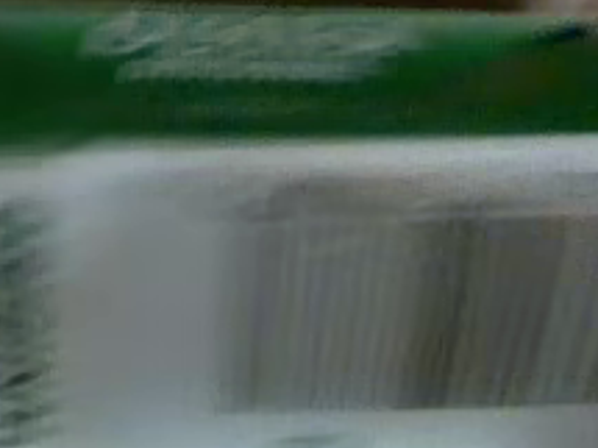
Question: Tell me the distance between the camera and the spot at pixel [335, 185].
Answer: I'd estimate 0.052 m.

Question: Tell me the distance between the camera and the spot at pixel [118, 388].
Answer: I'd estimate 0.056 m.

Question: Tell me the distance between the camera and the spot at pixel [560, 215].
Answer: I'd estimate 0.056 m.

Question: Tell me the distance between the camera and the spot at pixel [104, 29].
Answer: I'd estimate 0.064 m.

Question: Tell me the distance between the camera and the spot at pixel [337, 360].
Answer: I'd estimate 0.057 m.

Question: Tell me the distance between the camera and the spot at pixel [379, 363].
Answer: I'd estimate 0.058 m.

